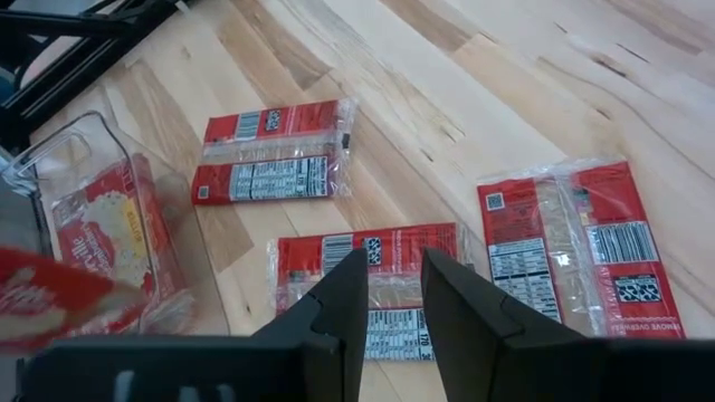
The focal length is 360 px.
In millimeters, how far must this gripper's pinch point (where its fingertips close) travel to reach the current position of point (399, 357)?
184

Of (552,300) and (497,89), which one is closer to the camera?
(552,300)

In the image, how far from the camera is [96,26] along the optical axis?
19.32 inches

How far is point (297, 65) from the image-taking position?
1.347 feet

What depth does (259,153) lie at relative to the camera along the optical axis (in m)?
0.367

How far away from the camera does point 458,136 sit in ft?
1.039

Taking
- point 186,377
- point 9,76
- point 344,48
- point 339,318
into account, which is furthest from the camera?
point 9,76

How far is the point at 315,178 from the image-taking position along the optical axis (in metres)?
0.342

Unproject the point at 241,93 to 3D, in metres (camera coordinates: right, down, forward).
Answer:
(-0.142, -0.129, 0.425)

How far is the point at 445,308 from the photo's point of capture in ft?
0.272

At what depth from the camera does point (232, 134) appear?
38.8 cm

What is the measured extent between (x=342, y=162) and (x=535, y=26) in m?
0.218

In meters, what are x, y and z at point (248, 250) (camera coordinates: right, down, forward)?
(-0.109, 0.046, 0.347)

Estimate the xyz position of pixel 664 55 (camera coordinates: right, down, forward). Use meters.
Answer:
(0.242, -0.118, 0.285)

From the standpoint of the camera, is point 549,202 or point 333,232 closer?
point 549,202

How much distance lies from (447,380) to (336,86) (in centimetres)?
34.2

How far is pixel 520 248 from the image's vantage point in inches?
10.41

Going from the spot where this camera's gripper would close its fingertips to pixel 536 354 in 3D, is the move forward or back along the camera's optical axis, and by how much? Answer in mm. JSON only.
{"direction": "back", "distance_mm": 60}

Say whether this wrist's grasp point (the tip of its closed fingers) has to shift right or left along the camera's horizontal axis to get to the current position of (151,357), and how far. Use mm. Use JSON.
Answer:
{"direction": "left", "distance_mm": 30}

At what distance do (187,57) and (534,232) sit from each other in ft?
1.563

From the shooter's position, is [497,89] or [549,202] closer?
[549,202]

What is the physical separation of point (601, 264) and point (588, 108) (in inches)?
5.07

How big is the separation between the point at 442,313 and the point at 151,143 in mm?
472

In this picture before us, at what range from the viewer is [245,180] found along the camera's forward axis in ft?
1.192

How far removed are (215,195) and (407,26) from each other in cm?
26.8

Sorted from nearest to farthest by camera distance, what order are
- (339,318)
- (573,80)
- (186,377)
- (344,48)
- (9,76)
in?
(186,377) → (339,318) → (573,80) → (344,48) → (9,76)

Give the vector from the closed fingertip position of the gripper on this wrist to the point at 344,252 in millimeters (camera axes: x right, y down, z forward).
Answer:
(-25, 24, 196)
